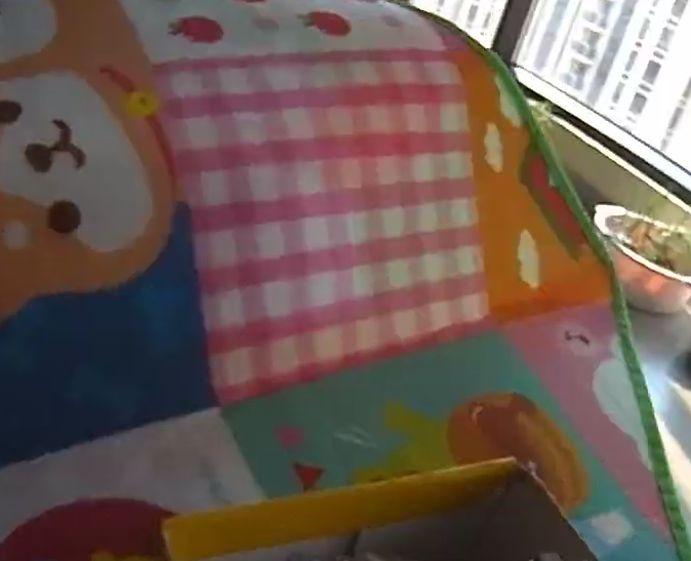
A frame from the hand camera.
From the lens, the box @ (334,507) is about 27.7 cm away.
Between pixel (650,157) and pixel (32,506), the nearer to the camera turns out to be pixel (32,506).
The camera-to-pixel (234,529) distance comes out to 25.8 cm.
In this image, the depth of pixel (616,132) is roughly 236.0 cm.
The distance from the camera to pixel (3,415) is 32.7 cm.
